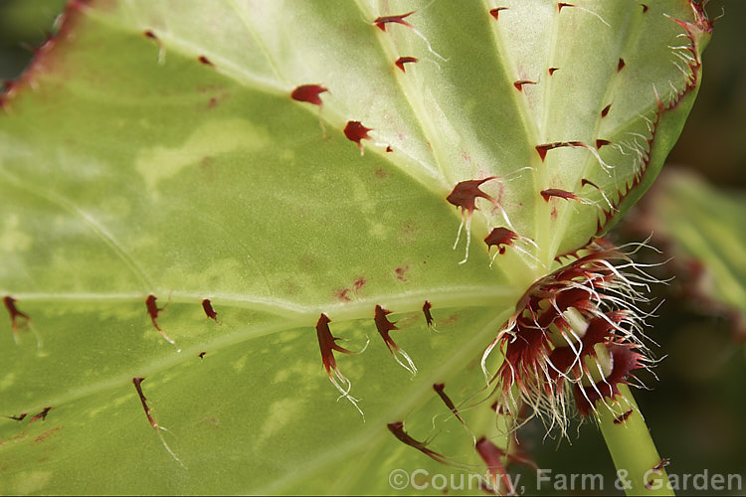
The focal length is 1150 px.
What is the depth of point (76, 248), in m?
0.150
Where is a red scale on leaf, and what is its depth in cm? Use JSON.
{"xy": [331, 361], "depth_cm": 16.7}
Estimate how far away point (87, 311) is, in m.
0.154
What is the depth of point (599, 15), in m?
0.173
